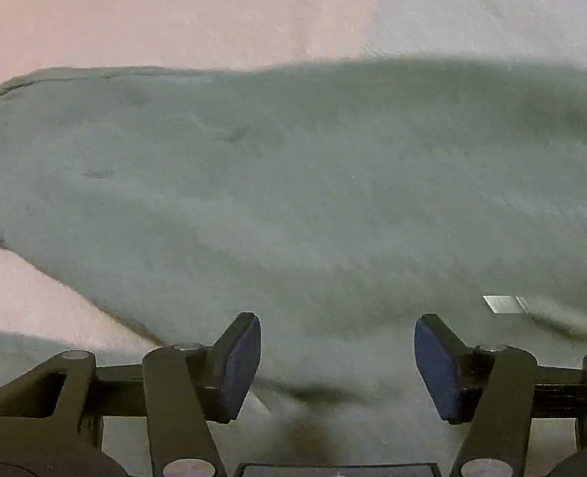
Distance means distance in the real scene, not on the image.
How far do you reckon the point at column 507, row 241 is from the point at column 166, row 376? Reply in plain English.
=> Close to 19.1 centimeters.
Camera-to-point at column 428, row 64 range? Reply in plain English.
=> The point at column 428, row 64 sits about 29.1 centimeters away.
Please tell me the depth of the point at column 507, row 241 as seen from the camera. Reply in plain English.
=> It's roughly 23.1 centimeters from the lens.
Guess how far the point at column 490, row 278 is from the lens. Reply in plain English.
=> Estimated at 22.5 centimeters.
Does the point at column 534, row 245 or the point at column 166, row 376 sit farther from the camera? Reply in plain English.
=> The point at column 534, row 245 is deeper.
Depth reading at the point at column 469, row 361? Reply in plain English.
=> 9.6 centimeters.
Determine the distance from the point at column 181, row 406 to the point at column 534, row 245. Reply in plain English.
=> Roughly 19.8 centimeters in a straight line.
